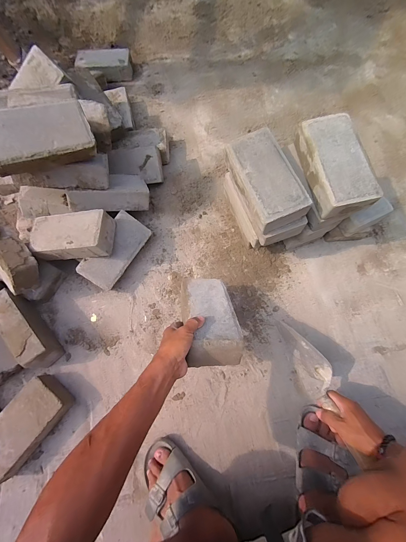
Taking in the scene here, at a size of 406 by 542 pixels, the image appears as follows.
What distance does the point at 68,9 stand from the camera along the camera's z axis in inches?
40.11

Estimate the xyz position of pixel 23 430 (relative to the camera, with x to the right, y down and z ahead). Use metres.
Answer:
(-0.400, 0.355, 0.540)

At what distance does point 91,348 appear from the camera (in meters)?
0.662

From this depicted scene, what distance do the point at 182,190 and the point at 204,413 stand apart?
63.3cm

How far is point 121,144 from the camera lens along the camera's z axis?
31.13 inches

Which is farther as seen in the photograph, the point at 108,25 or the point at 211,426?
the point at 108,25

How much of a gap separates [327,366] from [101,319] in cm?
58.4

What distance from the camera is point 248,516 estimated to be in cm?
50.3

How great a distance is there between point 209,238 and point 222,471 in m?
0.579

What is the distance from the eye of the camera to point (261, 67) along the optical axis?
0.935 m

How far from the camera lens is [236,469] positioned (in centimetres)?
54.0

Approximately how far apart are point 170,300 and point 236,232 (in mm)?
282

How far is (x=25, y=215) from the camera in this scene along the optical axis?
0.657 metres

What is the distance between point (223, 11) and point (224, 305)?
1229 millimetres

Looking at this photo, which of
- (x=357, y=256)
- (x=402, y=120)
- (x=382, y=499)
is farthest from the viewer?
(x=402, y=120)

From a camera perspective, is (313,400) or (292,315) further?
(292,315)

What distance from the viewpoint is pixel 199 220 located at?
0.753m

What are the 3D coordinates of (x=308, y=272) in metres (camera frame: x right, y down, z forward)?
(0.297, 0.003, 0.681)

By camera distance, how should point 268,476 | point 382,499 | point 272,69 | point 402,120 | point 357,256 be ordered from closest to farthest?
point 382,499
point 268,476
point 357,256
point 402,120
point 272,69

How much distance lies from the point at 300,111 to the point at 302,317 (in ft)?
2.327

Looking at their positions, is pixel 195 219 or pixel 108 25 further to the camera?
pixel 108 25

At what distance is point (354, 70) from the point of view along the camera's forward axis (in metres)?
0.883

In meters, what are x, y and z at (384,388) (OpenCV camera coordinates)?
(0.425, 0.276, 0.567)
